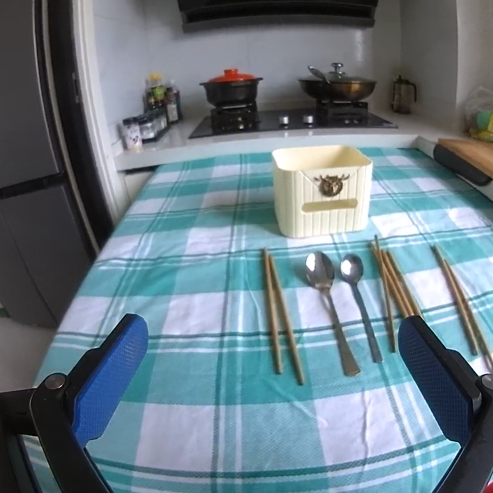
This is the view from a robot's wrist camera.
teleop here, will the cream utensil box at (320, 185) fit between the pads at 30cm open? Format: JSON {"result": true}
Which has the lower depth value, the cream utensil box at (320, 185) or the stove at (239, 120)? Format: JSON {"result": "cream utensil box"}
